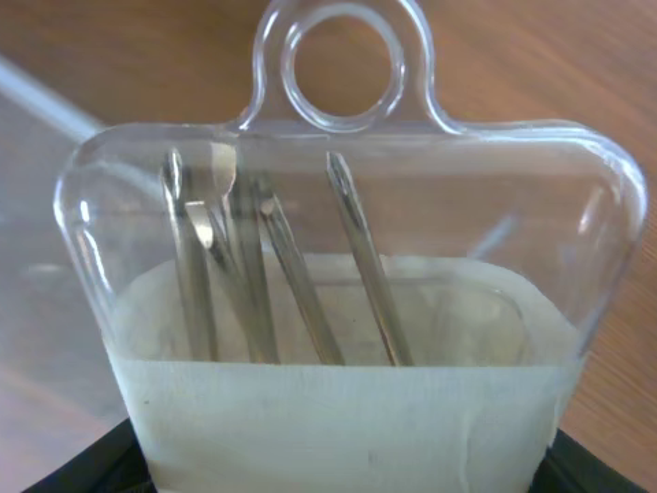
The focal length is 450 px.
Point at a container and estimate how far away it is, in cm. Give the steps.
Location: (504, 203)
Endpoints: (69, 247), (634, 244)
Size in the image = √((634 − 69)² + (247 − 244)²) = 565 px
True size ≈ 35.0 cm
Depth = focal length × true size ÷ size in the image = 450 × 35.0 ÷ 565 = 27.9 cm
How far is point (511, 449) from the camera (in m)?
0.061
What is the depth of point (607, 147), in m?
0.275
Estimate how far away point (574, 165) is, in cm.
27.6
